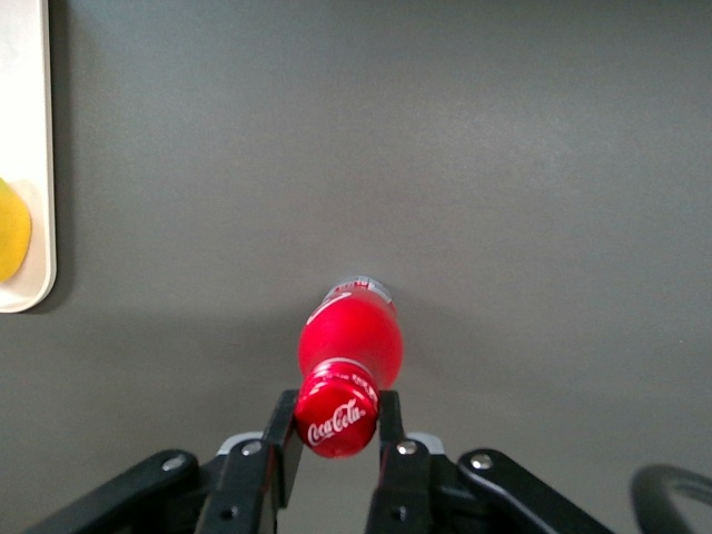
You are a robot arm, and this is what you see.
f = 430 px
What's the distance to the red cap located at (337, 401) from the camera position, in m?
0.134 metres

Can you estimate how wide the red cap located at (337, 401) actually is, in m?
0.026 metres

